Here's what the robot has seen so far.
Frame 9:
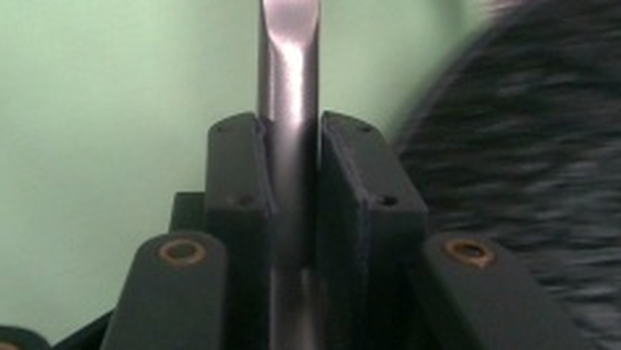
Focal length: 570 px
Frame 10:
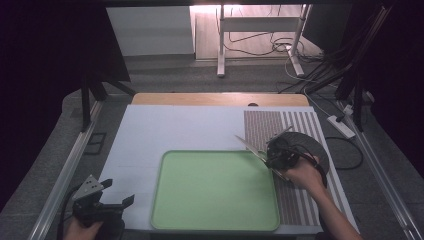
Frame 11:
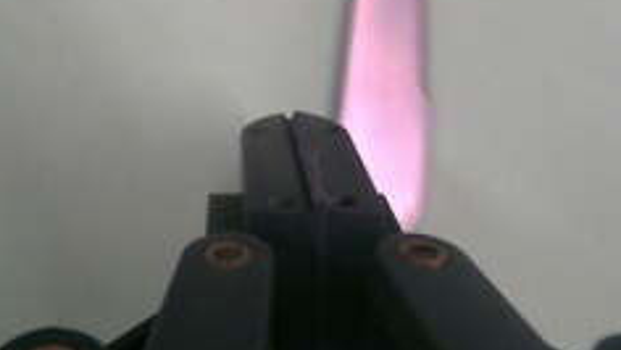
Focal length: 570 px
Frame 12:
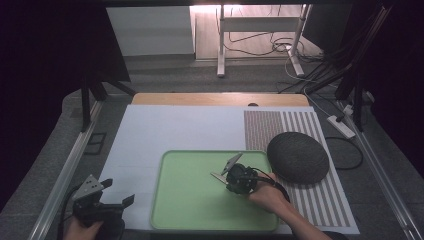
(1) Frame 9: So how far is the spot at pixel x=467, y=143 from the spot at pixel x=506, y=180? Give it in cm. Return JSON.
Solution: {"result_cm": 1.3}
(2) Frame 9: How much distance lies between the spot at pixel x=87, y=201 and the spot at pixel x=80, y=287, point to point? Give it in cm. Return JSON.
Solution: {"result_cm": 2.2}
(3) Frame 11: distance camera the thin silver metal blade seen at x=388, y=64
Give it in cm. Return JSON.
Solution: {"result_cm": 13.7}
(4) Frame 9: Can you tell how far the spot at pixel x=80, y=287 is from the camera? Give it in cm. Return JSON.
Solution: {"result_cm": 14.2}
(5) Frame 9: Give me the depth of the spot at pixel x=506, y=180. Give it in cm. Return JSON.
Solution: {"result_cm": 13.5}
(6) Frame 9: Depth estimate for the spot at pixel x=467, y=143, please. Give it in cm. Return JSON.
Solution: {"result_cm": 13.1}
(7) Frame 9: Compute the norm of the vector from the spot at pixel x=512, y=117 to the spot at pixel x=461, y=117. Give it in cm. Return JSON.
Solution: {"result_cm": 1.2}
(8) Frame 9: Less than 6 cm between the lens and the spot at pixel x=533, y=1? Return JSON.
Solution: {"result": false}
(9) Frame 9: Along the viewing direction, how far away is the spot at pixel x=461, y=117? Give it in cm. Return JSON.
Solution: {"result_cm": 12.9}
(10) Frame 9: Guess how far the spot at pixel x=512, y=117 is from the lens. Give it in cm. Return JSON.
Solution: {"result_cm": 13.3}
